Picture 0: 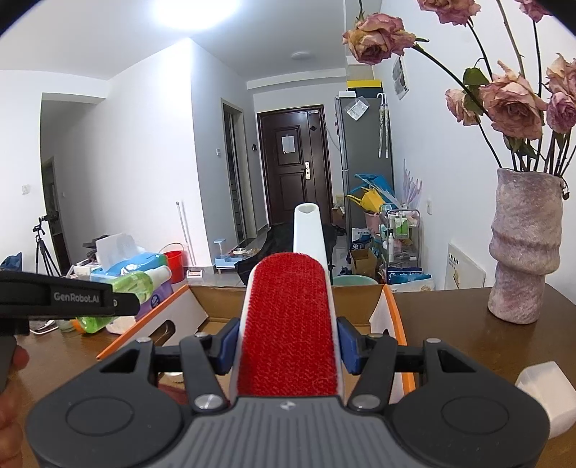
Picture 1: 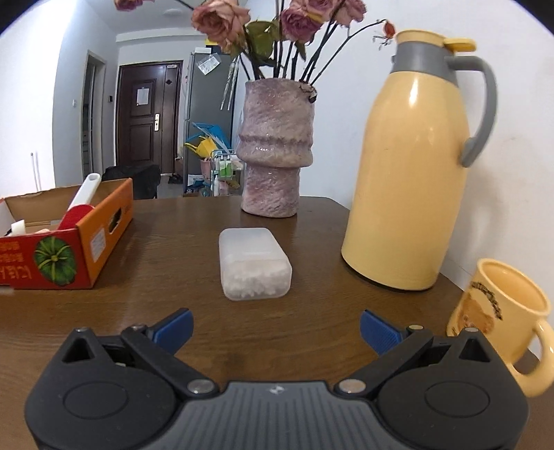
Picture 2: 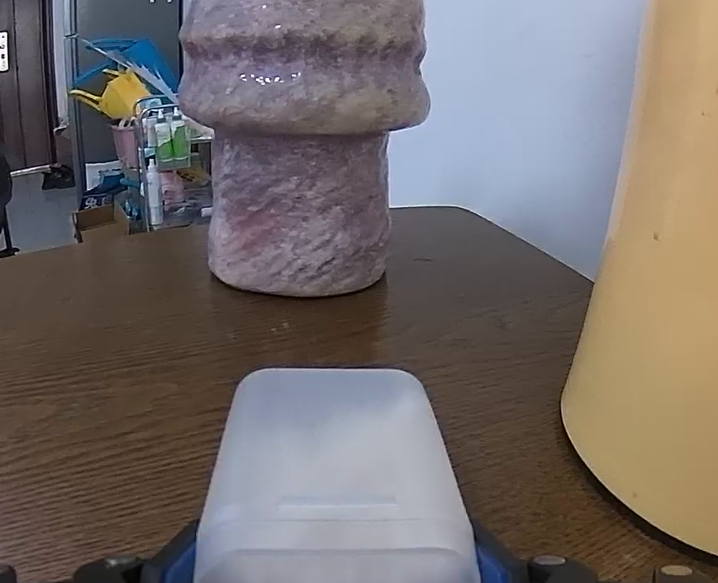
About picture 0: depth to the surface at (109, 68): 81.5in
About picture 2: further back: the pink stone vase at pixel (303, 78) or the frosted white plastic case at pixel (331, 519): the pink stone vase
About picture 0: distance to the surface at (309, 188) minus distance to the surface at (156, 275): 168.1in
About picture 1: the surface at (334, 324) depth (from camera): 8.8in
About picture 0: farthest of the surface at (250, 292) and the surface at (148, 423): the surface at (250, 292)
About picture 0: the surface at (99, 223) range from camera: 117.4in
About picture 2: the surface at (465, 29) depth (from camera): 23.2in
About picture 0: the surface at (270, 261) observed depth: 6.6in
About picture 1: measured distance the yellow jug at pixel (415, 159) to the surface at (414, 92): 3.0in
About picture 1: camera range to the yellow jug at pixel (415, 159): 8.7in
